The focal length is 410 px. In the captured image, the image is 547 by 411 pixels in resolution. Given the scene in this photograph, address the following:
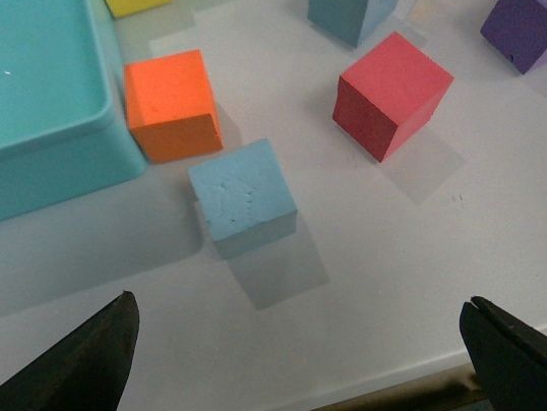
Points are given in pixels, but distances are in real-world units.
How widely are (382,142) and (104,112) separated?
7.99 inches

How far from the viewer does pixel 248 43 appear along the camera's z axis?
1.306 ft

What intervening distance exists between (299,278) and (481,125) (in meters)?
0.207

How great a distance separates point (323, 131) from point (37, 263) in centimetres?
26.5

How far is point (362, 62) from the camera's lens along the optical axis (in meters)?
0.309

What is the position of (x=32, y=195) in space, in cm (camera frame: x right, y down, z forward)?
(-19.0, -0.8, 31.1)

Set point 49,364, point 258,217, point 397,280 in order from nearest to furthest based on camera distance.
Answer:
point 49,364, point 258,217, point 397,280

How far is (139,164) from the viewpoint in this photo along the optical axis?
0.329m

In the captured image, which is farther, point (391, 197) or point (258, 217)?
point (391, 197)

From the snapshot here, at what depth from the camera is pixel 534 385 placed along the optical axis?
0.078 meters

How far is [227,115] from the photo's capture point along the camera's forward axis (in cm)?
36.8

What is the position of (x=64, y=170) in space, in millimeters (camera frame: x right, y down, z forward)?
(-152, -26, 291)

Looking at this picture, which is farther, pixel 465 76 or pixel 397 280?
pixel 465 76

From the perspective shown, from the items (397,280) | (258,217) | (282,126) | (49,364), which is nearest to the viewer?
(49,364)

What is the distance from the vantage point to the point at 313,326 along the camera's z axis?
298 millimetres

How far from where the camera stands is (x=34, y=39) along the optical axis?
404mm

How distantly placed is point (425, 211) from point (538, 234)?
3.39 inches

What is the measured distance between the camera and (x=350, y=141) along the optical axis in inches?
13.94

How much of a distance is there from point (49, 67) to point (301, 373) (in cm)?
36.3

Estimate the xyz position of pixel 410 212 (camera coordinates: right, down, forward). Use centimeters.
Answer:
(10.9, 0.6, 32.9)

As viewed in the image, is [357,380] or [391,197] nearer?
[357,380]

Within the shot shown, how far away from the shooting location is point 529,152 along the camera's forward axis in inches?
13.58

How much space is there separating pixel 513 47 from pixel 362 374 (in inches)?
12.18
